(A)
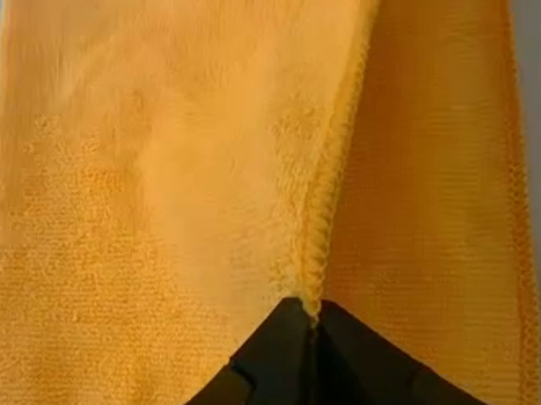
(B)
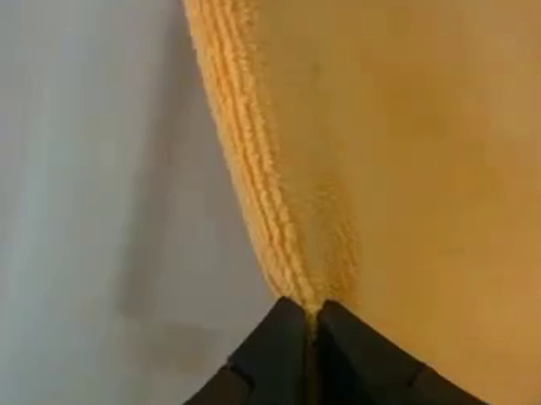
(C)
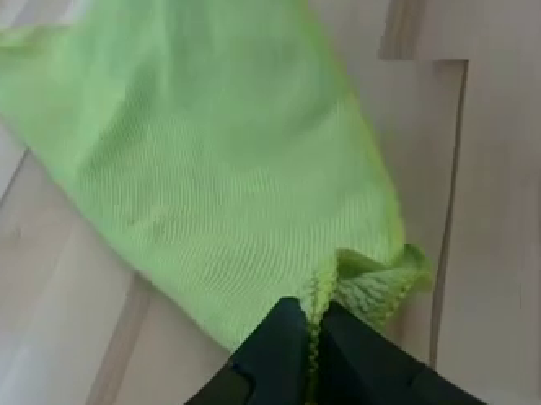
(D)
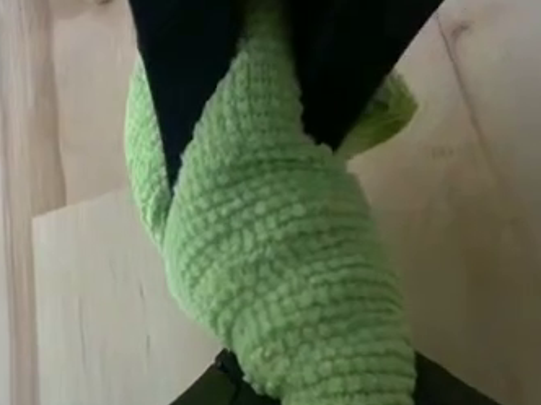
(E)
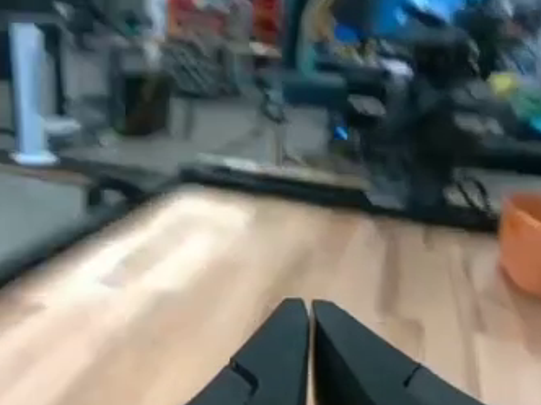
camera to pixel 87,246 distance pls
about 47.8 cm
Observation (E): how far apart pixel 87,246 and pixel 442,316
about 31.5 cm
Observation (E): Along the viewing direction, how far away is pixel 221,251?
about 49.1 cm
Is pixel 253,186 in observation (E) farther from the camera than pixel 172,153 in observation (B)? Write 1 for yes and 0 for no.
1
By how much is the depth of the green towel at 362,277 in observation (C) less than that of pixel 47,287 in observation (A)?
6.3 cm
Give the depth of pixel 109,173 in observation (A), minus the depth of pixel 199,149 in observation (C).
-4.9 cm
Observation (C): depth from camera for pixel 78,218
about 25.6 cm
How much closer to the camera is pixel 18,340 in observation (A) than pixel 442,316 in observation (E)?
23.5 cm
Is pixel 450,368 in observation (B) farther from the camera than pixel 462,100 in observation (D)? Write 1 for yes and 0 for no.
1
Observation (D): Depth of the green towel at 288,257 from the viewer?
about 6.6 cm
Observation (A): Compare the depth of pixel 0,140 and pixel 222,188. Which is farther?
pixel 0,140
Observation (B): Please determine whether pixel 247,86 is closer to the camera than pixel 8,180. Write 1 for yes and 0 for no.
1
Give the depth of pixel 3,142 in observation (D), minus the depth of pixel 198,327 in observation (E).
-20.7 cm
